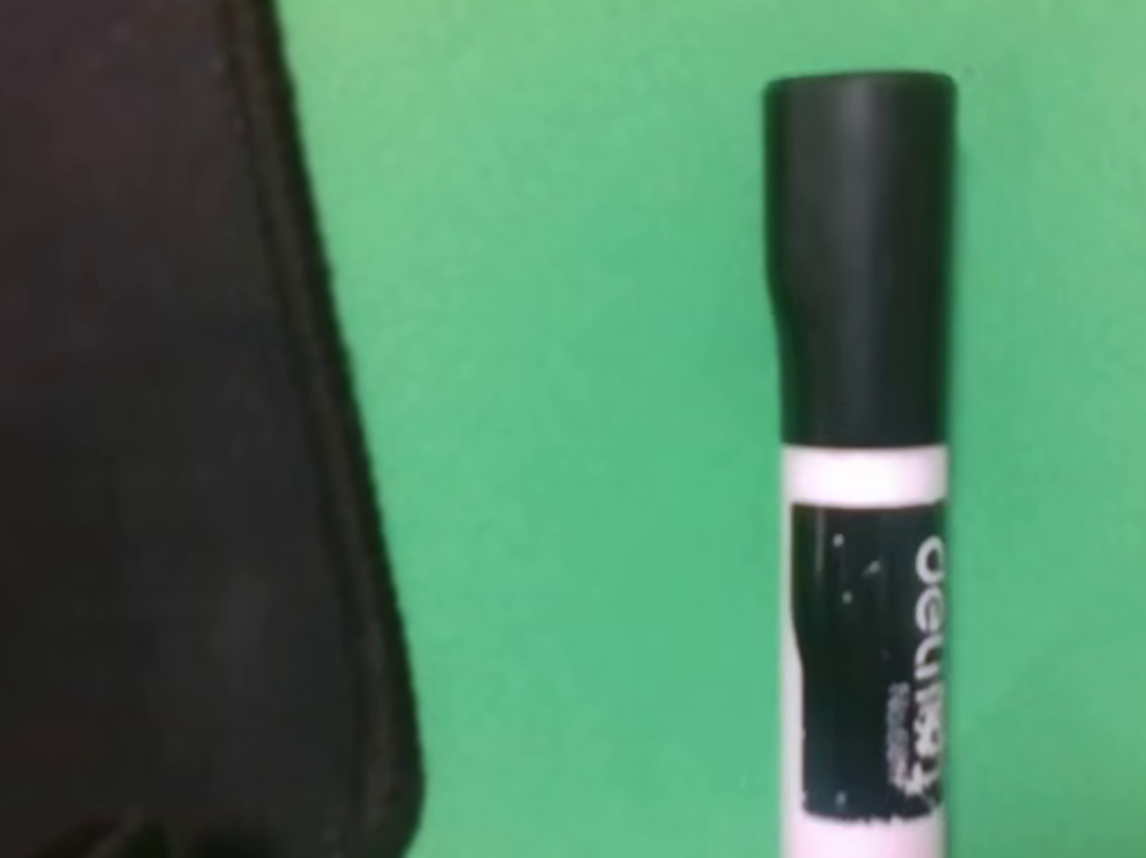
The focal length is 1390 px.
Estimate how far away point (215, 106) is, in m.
0.129
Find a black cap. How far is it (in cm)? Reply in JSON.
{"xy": [859, 144], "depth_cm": 12.0}
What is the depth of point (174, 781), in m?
0.135
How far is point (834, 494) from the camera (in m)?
0.123
